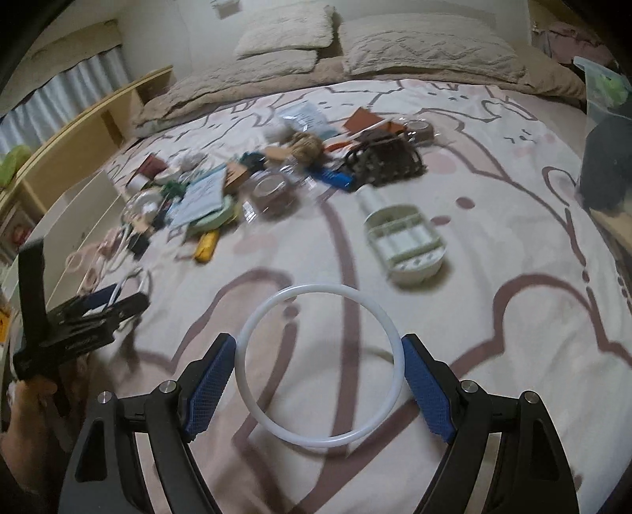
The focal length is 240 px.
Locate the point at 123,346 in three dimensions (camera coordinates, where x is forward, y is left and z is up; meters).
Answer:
(0.176, 0.194, -0.074)

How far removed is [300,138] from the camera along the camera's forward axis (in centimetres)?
27.2

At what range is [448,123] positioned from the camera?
12.39 inches

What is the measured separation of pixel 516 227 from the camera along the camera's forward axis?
167 millimetres

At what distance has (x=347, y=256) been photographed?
189 millimetres

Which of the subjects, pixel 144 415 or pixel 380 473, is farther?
pixel 380 473

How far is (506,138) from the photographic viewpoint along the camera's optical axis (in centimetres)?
26.5

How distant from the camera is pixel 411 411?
11.2 centimetres

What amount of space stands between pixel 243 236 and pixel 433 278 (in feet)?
0.574

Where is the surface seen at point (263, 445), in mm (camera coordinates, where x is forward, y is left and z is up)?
(114, 32, -101)

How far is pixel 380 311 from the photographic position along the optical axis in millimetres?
122

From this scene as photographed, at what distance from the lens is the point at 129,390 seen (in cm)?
14.6

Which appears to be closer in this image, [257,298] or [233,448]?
[233,448]

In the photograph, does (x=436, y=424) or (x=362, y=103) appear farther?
(x=362, y=103)

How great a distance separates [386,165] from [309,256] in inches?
5.15

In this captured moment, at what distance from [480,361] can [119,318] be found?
0.280 m

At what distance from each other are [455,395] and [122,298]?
0.322 metres
